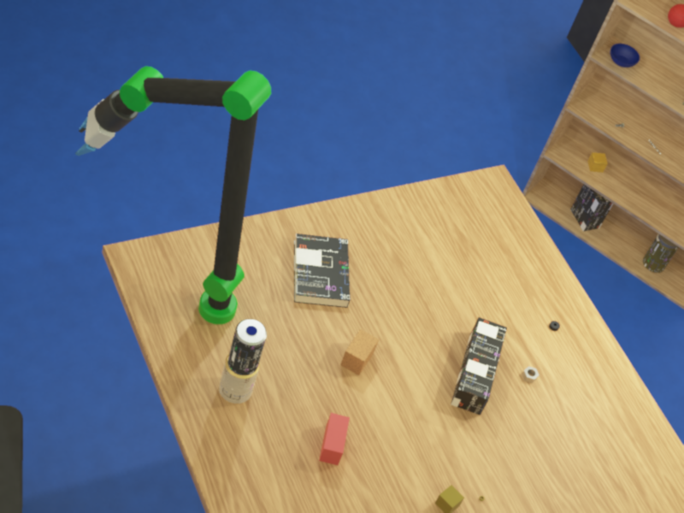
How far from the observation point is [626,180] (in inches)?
173.35

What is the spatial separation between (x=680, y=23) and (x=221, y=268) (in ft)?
5.877

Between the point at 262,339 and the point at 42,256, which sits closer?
the point at 262,339

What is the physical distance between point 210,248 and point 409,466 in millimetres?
712

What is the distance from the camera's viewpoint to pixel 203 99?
8.124 feet

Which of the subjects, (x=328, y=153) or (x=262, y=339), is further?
(x=328, y=153)

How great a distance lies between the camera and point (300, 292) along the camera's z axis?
298.2 cm

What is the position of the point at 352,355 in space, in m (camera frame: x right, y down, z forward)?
(0.024, 0.221, 2.865)

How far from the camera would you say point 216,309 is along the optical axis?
289.4 cm

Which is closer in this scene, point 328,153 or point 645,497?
point 645,497

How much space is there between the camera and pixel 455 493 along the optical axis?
271.8 cm

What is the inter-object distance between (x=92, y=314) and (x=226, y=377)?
1.275 meters

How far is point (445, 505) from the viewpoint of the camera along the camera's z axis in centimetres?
271.3

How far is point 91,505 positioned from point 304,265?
3.314 ft

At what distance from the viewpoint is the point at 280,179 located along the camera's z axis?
14.442 feet

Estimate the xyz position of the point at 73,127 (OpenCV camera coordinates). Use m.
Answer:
(-0.916, -0.438, 4.355)

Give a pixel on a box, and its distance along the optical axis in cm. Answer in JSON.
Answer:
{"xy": [479, 366], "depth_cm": 290.8}

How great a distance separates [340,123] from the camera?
15.204 feet
